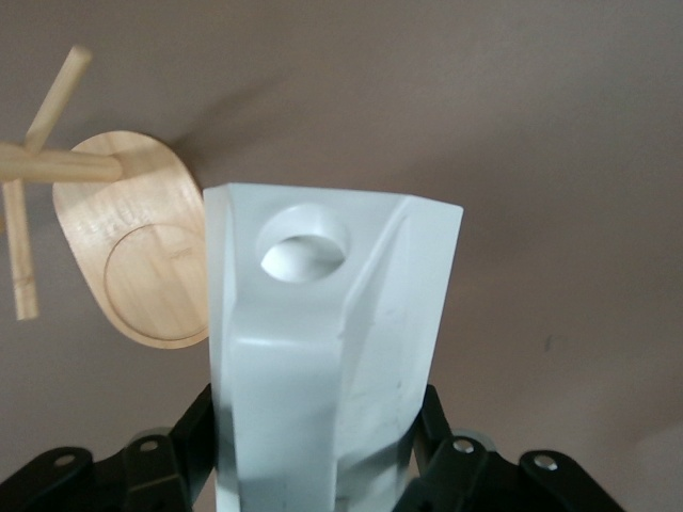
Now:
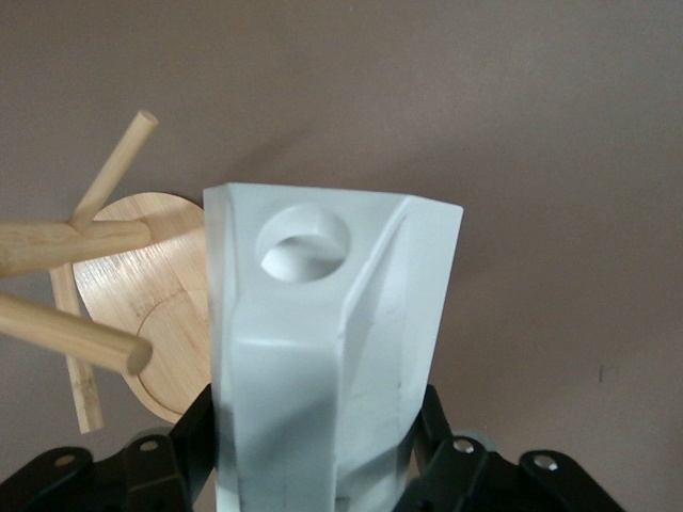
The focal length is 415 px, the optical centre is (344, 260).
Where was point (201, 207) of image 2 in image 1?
[170, 150]
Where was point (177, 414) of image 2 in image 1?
[141, 335]
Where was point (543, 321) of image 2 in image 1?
[495, 286]
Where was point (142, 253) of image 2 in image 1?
[114, 187]
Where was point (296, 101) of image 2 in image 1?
[264, 53]
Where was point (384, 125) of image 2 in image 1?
[349, 81]
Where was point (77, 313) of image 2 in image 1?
[22, 220]
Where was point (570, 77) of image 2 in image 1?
[545, 44]
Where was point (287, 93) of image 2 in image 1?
[256, 44]
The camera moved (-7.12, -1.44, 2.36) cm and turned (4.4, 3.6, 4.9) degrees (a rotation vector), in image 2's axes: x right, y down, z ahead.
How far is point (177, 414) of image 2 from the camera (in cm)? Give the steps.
Same point in image 1: (141, 335)
Lens distortion: small
Corrected for the turn = (141, 335) rotated by (-4.4, -3.6, -4.9) degrees = (112, 391)
Disparity in x = 112 − 177 = -65 px
Pixels from centre = 112 − 344 = -232 px
Depth = (focal length × move right − pixels from centre × move ahead) / disparity = (415 × (-7.12) − (-232) × 2.36) / (-65) = (-2954.8 − (-547.52)) / (-65) = -2407.28 / (-65) = 37.0 cm
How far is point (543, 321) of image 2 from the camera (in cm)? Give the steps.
Same point in image 1: (495, 286)
Lens distortion: small
Corrected for the turn = (495, 286) rotated by (-4.4, -3.6, -4.9) degrees = (470, 306)
Disparity in x = 470 − 543 = -73 px
Pixels from centre = 470 − 344 = 126 px
Depth = (focal length × move right − pixels from centre × move ahead) / disparity = (415 × (-7.12) − 126 × 2.36) / (-73) = (-2954.8 − 297.36) / (-73) = -3252.16 / (-73) = 44.6 cm
